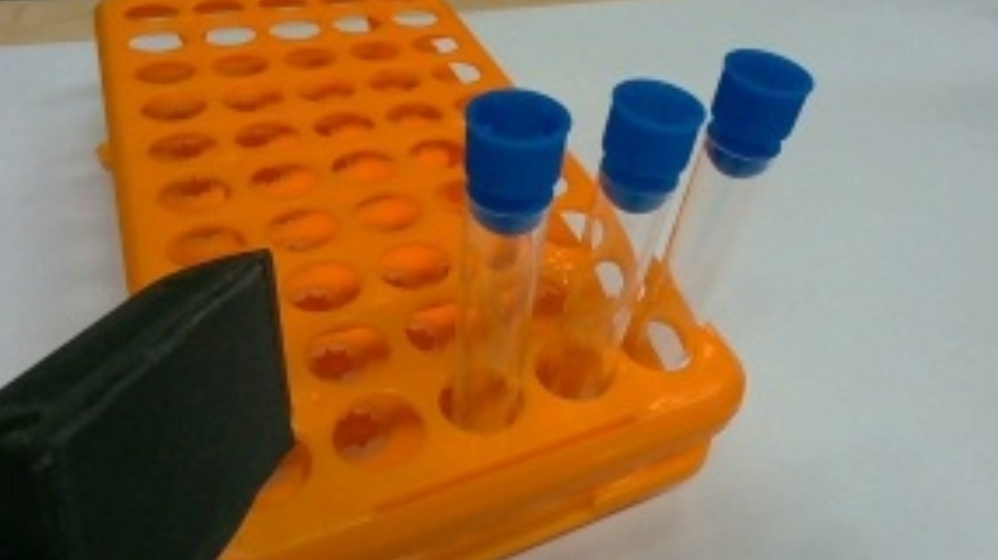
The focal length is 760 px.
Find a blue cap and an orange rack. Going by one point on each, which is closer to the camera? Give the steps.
Blue cap: at (516, 117), depth ≈ 11.9 cm
Orange rack: at (292, 85), depth ≈ 24.7 cm
Comparison: 11.9 < 24.7
Answer: blue cap
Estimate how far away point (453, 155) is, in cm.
23.5
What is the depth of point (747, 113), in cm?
13.4
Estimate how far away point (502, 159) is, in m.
0.112
